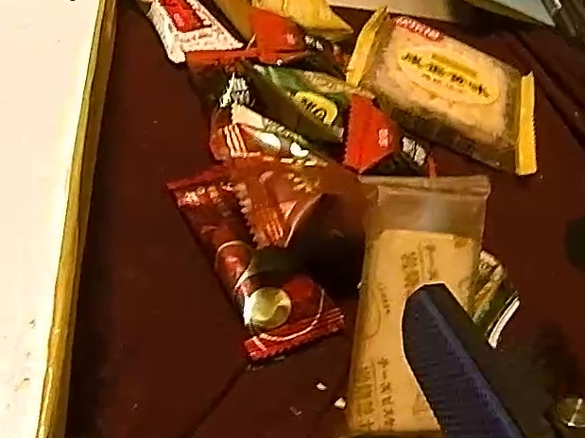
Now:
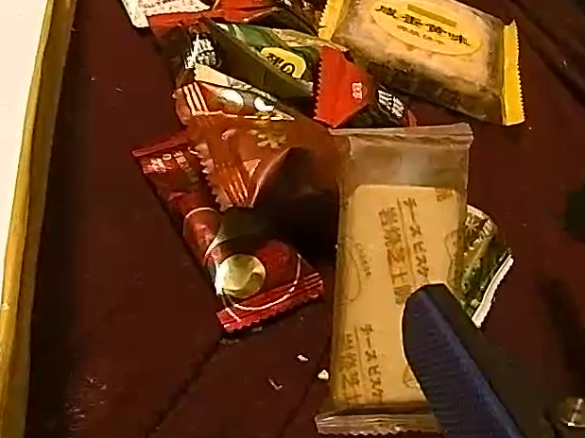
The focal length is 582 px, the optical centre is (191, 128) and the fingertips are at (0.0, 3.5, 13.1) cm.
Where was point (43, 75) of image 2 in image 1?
[88, 105]
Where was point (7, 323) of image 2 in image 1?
[56, 344]
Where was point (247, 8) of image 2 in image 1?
[281, 50]
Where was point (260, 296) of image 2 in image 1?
[285, 327]
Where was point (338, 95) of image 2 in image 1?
[366, 142]
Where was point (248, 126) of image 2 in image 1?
[284, 170]
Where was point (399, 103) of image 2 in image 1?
[421, 150]
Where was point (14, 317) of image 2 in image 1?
[62, 338]
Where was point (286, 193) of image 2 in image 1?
[316, 234]
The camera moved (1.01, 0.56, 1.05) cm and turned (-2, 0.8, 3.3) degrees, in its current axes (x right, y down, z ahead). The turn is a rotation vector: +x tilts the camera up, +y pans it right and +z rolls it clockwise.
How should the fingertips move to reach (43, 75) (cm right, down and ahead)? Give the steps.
In image 1: (88, 105)
Lens distortion: too large to triangulate
Depth ≈ 18.1 cm
Right of the camera = (x − centre x) × depth ÷ focal length = (43 − 191) × 18.1 ÷ 582 = -4.6 cm
Down from the camera = (y − centre y) × depth ÷ focal length = (75 − 128) × 18.1 ÷ 582 = -1.6 cm
Offset = (right, down, depth) − fingertips = (-4.6, -1.6, 18.1) − (0.0, 3.5, 13.1) = (-4.6, -5.1, 5.0) cm
Is that point where the fingertips would close? no
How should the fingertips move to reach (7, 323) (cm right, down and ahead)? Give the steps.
In image 1: (56, 344)
Lens distortion: too large to triangulate
Depth ≈ 12.0 cm
Right of the camera ≈ -4.1 cm
Down from the camera ≈ 4.3 cm
Offset = (right, down, depth) − fingertips = (-4.1, 4.3, 12.0) − (0.0, 3.5, 13.1) = (-4.1, 0.8, -1.1) cm
Is that point where the fingertips would close? maybe
